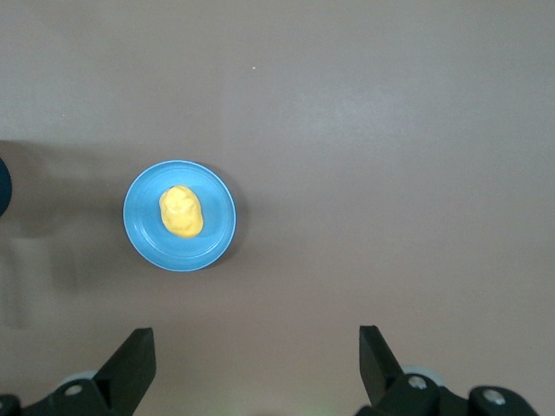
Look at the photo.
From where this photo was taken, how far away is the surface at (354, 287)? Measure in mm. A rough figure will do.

about 642mm

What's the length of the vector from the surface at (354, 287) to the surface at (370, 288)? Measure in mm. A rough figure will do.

about 28mm

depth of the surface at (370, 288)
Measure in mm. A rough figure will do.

about 642mm

